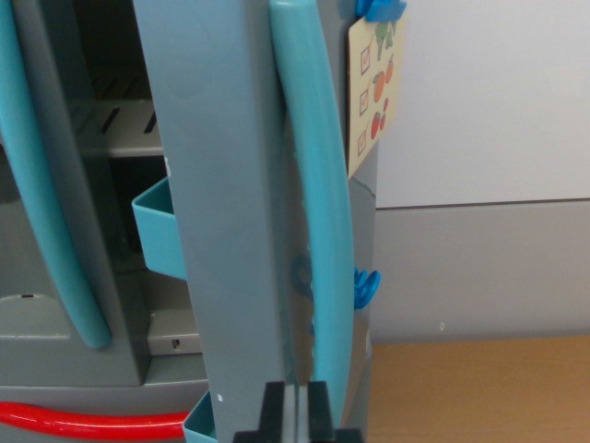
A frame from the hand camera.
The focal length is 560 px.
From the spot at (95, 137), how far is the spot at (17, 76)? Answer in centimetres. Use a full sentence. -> The spot at (95, 137) and the spot at (17, 76) are 6.1 centimetres apart.
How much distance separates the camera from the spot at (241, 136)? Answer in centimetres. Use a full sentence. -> Along the camera's viewing axis, the spot at (241, 136) is 17.6 centimetres out.
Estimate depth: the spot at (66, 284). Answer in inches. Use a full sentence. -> In this image, the depth of the spot at (66, 284) is roughly 12.3 inches.
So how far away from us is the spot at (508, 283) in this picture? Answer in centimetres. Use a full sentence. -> Relative to the camera, the spot at (508, 283) sits at a depth of 62.6 centimetres.
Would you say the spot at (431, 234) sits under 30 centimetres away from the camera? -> No.
